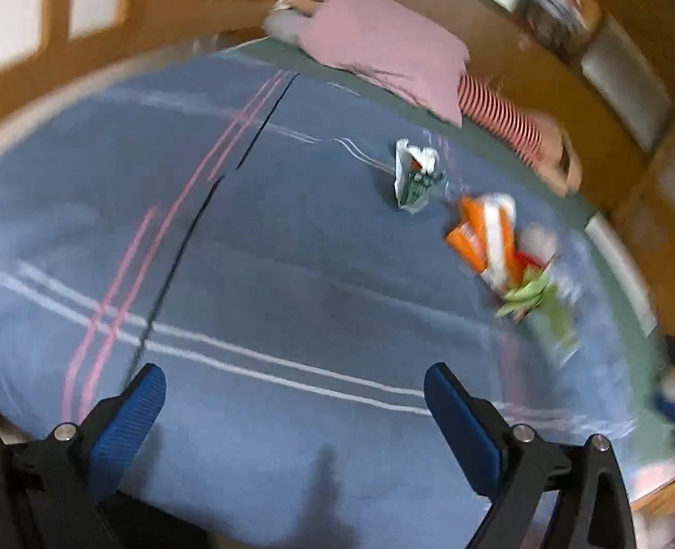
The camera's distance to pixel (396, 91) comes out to 28 inches.
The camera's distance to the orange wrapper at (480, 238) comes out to 14 inches.
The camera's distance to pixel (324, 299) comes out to 9 inches.
